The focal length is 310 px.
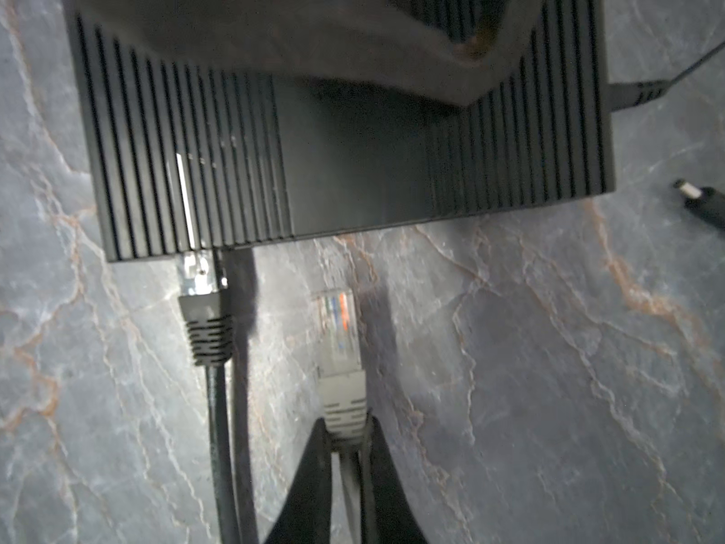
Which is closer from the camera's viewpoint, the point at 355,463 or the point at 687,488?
the point at 355,463

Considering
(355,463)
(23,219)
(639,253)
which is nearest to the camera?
(355,463)

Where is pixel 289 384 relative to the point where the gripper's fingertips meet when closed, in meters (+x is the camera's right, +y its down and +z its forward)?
(-0.020, -0.009, 0.017)

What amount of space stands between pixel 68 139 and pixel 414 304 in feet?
0.439

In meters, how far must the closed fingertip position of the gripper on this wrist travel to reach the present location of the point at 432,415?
0.041

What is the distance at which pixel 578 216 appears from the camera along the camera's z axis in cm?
11.7

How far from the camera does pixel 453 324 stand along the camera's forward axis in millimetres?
116

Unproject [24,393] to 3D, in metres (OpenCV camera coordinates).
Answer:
(-0.124, 0.041, 0.105)

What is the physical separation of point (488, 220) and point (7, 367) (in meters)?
0.181

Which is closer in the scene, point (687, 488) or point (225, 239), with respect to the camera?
point (225, 239)

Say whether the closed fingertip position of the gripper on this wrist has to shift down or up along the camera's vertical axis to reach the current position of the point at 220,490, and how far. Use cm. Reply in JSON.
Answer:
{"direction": "down", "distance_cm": 2.3}

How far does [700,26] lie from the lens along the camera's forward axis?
4.50 inches

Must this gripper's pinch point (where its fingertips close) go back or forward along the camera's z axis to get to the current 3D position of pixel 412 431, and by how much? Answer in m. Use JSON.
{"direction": "forward", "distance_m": 0.023}

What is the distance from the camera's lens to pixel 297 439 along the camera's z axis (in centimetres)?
11.5

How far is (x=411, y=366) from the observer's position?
0.381 ft

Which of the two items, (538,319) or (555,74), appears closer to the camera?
(555,74)

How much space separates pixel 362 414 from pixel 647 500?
12.7cm

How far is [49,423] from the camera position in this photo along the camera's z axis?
10.6 cm

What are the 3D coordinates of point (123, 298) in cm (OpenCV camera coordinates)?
(-8.6, 0.9, 10.5)

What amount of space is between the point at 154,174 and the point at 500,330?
0.123 m

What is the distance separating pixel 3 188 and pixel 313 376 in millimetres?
125

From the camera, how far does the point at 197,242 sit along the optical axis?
8.1 cm

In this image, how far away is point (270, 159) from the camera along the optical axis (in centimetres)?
8.1

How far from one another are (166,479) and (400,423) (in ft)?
0.295

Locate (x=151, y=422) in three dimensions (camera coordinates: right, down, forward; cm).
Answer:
(-7.8, 5.2, 11.0)

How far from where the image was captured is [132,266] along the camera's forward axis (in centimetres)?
10.4

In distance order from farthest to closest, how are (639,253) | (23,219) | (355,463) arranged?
(639,253) → (23,219) → (355,463)
